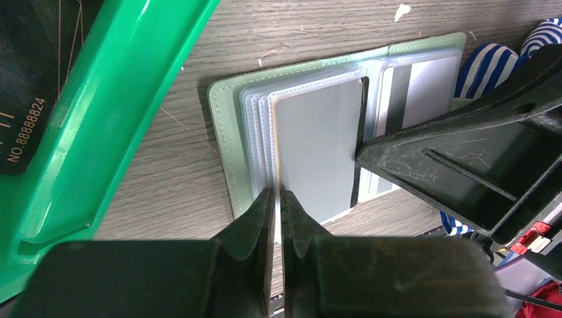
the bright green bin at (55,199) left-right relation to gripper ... left
